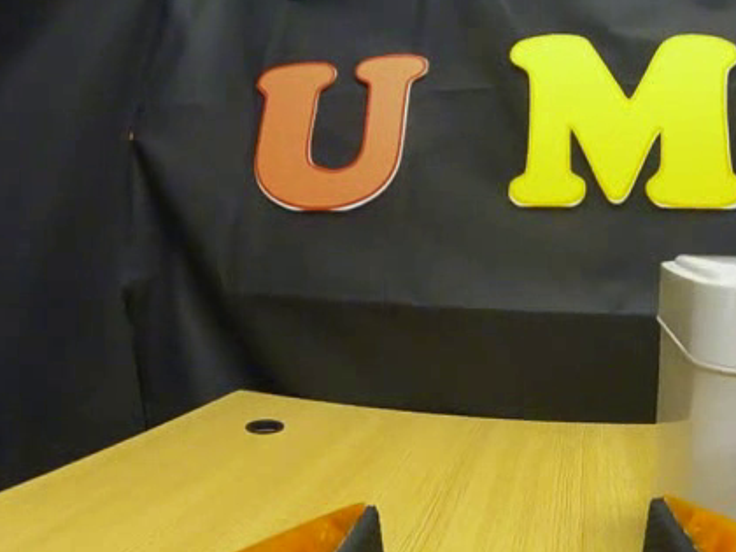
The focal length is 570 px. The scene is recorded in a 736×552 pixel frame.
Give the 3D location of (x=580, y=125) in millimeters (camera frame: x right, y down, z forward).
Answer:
(283, -239, 702)

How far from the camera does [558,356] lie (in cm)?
68.4

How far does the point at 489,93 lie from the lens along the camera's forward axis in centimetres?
76.0

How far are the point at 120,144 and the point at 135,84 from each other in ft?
0.428

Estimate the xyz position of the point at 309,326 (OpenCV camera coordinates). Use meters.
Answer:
(-0.090, 0.085, 0.834)

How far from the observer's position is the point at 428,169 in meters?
0.787

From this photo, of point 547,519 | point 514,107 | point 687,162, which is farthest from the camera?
point 514,107

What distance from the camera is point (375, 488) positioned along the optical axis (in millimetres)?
533

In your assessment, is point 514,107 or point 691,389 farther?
point 514,107

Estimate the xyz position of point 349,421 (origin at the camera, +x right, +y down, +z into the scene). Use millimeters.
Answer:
(-31, 220, 734)

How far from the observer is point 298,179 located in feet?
2.805

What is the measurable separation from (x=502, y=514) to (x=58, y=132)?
0.905 metres

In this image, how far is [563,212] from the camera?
70.5 centimetres

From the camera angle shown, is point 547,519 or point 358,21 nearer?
point 547,519

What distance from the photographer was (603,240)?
67.8cm

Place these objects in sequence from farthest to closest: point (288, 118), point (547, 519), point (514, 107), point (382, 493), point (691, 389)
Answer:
1. point (288, 118)
2. point (514, 107)
3. point (382, 493)
4. point (547, 519)
5. point (691, 389)

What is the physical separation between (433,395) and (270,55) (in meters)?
0.682

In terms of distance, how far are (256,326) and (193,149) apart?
35.3 cm

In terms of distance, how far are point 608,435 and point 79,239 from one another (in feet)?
2.908

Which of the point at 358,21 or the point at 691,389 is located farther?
the point at 358,21

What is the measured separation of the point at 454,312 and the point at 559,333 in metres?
0.143

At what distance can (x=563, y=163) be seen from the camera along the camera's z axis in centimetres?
71.0

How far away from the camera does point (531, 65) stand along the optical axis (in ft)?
2.396
